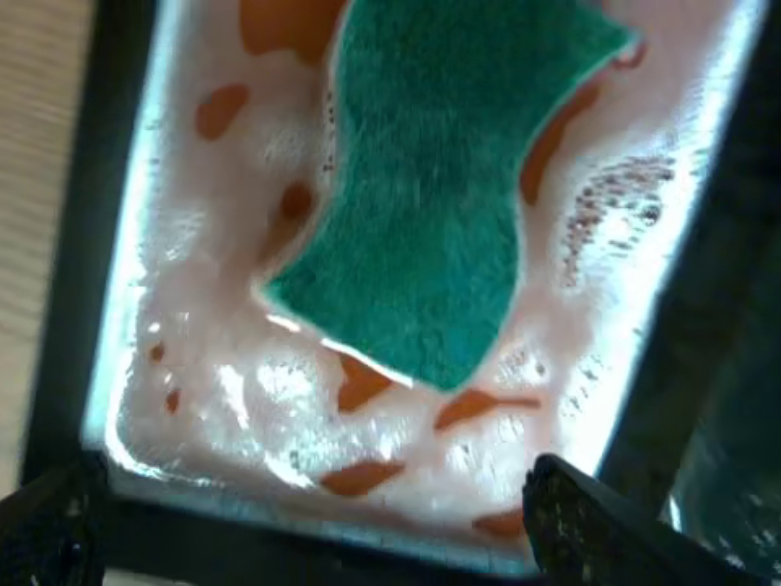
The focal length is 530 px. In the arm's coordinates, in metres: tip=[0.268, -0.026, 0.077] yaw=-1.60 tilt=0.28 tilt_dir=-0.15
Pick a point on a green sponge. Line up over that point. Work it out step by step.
Green sponge: pixel (448, 179)
Going straight down, the gripper lands at: (309, 355)
Offset right in the picture ≈ 0.037 m
Offset up in the picture ≈ 0.055 m
Picture right, in the arm's axes = (cos(yaw), sin(yaw)) = (cos(-1.60), sin(-1.60)) = (-0.029, -1.000)
Picture up, in the arm's axes = (-sin(yaw), cos(yaw)) = (1.000, -0.029)
Move = offset right × picture right + offset up × picture up = 0.037 × (-0.029, -1.000) + 0.055 × (1.000, -0.029) = (0.054, -0.039) m
New position = tip + move = (0.268, -0.026) + (0.054, -0.039) = (0.322, -0.065) m
Distance to move = √(0.054² + (-0.039)²) = 0.067 m
Lined up before moving (within 0.02 m)? 0.067 ≥ 0.02, so no
